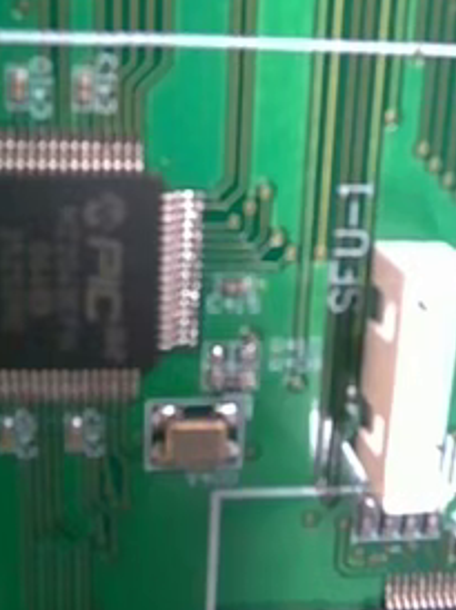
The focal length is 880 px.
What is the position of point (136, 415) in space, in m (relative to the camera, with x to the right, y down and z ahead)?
(-0.005, 0.006, 0.046)

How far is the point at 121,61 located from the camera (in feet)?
0.131

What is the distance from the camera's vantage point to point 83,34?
0.039 metres

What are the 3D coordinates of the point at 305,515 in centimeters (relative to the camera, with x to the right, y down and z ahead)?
(0.4, 1.2, 4.9)

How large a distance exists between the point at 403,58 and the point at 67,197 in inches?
0.68

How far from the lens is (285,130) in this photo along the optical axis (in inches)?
1.65

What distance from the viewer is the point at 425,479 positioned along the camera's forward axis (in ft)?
0.142

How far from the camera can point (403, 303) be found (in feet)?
0.135

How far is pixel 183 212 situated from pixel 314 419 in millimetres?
13

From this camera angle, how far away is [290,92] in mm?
41

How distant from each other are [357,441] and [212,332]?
0.010 metres

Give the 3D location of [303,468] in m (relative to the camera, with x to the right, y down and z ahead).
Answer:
(0.004, 0.009, 0.048)

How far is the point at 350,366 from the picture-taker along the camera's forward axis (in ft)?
0.152

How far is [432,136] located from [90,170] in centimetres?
1.7

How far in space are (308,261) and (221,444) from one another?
0.035ft

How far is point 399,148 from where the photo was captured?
0.141 ft

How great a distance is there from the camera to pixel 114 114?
4.1 centimetres

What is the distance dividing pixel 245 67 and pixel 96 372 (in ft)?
0.055
